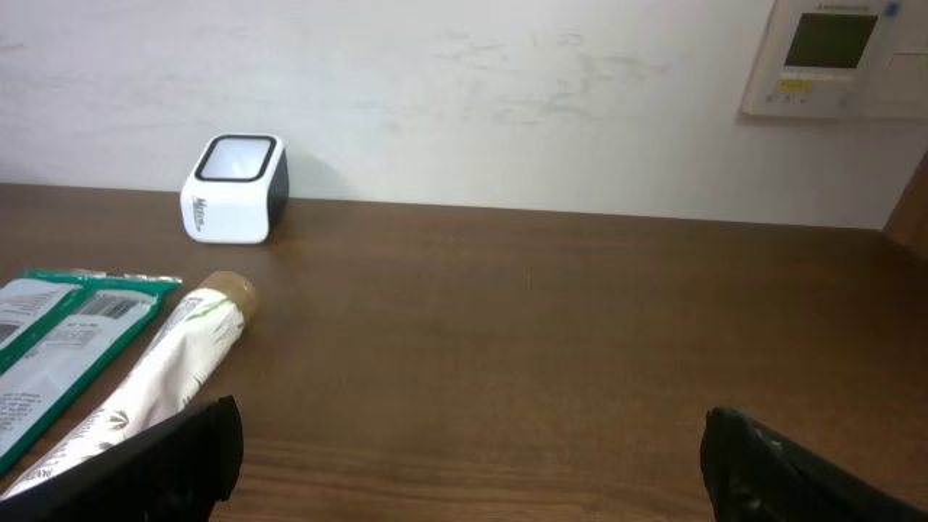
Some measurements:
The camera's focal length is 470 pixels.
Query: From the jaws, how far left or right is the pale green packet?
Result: Left 297 mm.
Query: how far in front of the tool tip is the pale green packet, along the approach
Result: 246 mm.
